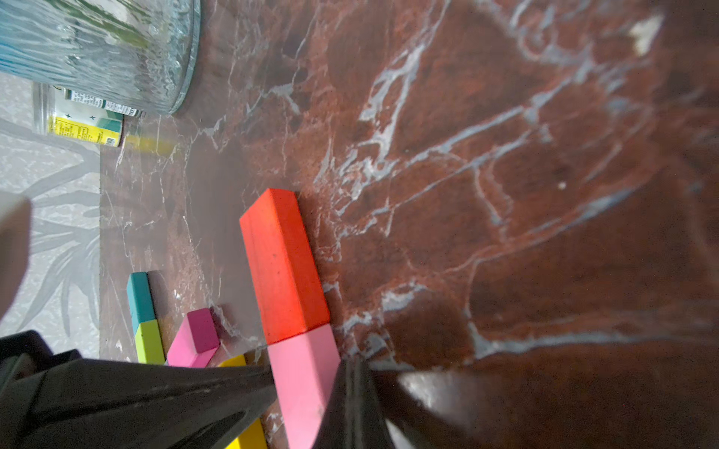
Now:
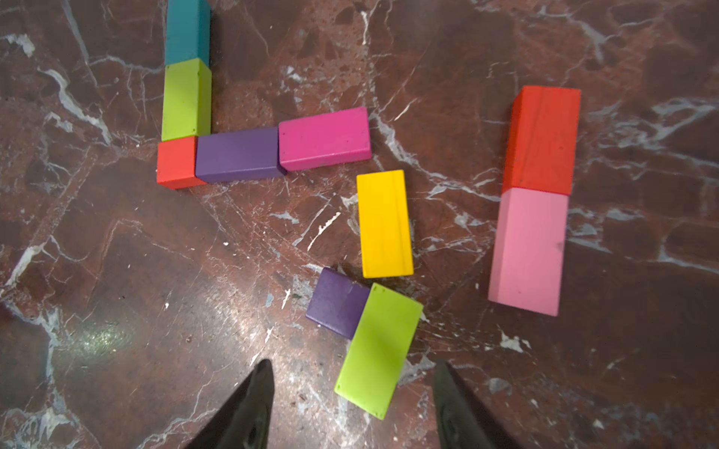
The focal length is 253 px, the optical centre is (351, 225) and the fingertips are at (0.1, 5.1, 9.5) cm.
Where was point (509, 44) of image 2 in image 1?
[244, 164]
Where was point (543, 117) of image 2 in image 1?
[258, 245]
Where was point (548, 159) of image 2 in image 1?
[276, 295]
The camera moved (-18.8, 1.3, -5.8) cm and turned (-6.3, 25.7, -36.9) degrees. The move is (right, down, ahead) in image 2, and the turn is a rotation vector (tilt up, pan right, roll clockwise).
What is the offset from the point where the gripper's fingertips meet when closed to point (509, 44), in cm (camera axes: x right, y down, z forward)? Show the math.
Match in image 1: (244, 164)
Lens distortion: small
Corrected for the turn = (244, 164) rotated by (6.3, -25.7, 36.9) degrees = (168, -7)
Disparity in x = 168 - 509 = -341 px
Pixels from centre = 168 - 351 = -183 px
Depth = (focal length · move right - pixels from centre · move ahead) / disparity = (253 · (-18.8) - (-183) · (-5.8)) / (-341) = (-4756.4 - 1061.4) / (-341) = -5817.8 / (-341) = 17.1 cm
Right of the camera ≈ 10.8 cm
Down from the camera ≈ -11.5 cm
Offset = (right, down, depth) - fingertips = (10.8, -11.5, 17.1) - (0.1, 5.1, 9.5) = (10.7, -16.6, 7.6) cm
If I closed now, would that point be between the fingertips? no
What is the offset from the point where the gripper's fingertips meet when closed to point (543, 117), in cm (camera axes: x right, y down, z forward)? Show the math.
Match in image 1: (258, 245)
Lens distortion: small
Corrected for the turn = (258, 245) rotated by (6.3, -25.7, 36.9) degrees = (118, 95)
Disparity in x = 118 - 543 = -425 px
Pixels from centre = 118 - 351 = -233 px
Depth = (focal length · move right - pixels from centre · move ahead) / disparity = (253 · (-18.8) - (-233) · (-5.8)) / (-425) = (-4756.4 - 1351.4) / (-425) = -6107.8 / (-425) = 14.4 cm
Right of the camera ≈ 11.0 cm
Down from the camera ≈ -5.7 cm
Offset = (right, down, depth) - fingertips = (11.0, -5.7, 14.4) - (0.1, 5.1, 9.5) = (10.9, -10.8, 4.9) cm
If I closed now, would that point be between the fingertips? no
